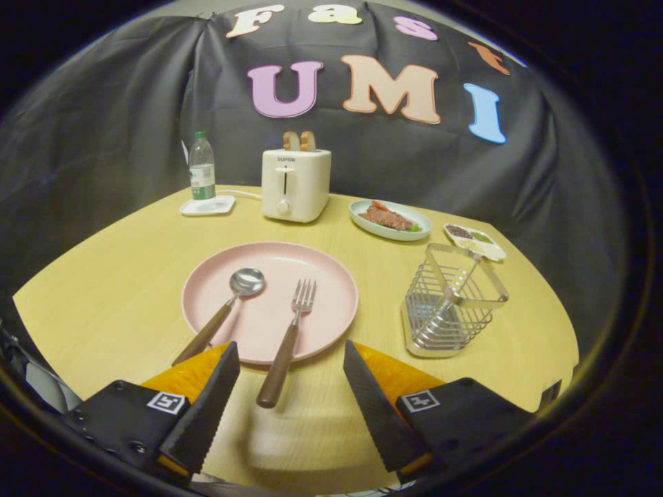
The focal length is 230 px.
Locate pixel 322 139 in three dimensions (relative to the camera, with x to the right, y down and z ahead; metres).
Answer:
(-0.016, -0.445, 0.722)

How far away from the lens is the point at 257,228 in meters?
0.443

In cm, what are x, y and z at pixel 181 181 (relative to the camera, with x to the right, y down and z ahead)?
(-66.0, -36.4, 81.5)

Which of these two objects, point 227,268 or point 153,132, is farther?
point 153,132

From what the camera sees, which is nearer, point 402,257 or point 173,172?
point 402,257

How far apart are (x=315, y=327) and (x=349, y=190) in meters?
0.679

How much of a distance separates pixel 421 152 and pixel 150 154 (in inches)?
40.99

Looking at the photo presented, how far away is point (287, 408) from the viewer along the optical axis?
0.139 m

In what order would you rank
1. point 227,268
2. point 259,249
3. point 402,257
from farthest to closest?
1. point 402,257
2. point 259,249
3. point 227,268

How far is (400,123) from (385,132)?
0.071 m

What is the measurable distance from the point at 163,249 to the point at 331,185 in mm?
632

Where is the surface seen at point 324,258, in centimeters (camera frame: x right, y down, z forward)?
(-1.0, 1.6, 32.1)

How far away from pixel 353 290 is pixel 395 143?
2.234ft

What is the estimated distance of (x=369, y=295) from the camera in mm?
300

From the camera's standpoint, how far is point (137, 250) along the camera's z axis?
303 millimetres

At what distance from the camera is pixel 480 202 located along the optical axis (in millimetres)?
728

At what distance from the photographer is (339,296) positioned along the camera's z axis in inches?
10.66

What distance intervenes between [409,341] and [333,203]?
1.715 feet

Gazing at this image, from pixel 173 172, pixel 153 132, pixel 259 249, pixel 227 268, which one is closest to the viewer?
pixel 227 268

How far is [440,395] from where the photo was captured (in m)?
0.066

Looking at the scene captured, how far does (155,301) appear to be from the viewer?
213mm

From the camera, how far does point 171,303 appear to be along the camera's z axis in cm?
21.9

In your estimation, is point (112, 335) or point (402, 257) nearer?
point (112, 335)
